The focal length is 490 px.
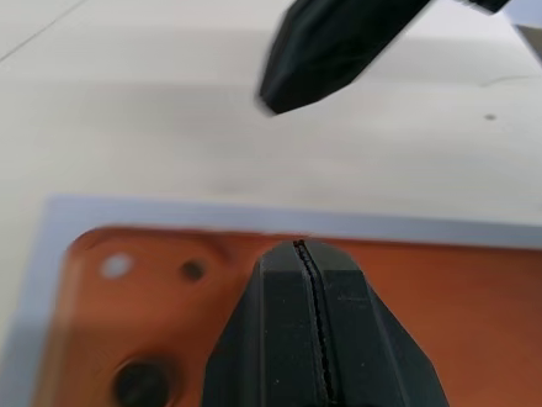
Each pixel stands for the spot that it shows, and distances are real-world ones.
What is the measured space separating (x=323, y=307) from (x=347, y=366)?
0.035ft

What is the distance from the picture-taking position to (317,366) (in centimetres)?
6.1

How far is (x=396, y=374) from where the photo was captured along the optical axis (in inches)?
2.43

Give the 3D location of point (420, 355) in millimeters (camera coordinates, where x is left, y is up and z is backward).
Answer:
(-20, -21, -67)

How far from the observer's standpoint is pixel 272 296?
0.072m

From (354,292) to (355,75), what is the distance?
4.07 inches

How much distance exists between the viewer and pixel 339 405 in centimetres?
5.7

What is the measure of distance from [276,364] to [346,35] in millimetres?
115

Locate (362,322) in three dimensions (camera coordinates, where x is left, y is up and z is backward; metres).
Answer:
(-0.013, -0.017, -0.068)

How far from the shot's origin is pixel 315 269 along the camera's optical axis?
0.258 ft

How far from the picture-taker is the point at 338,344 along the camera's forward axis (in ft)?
0.210

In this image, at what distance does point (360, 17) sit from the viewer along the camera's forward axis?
0.483ft

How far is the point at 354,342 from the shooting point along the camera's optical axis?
0.065m

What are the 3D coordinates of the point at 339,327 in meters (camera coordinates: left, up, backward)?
(-0.009, -0.017, -0.066)

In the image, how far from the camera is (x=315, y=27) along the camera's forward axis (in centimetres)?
14.9
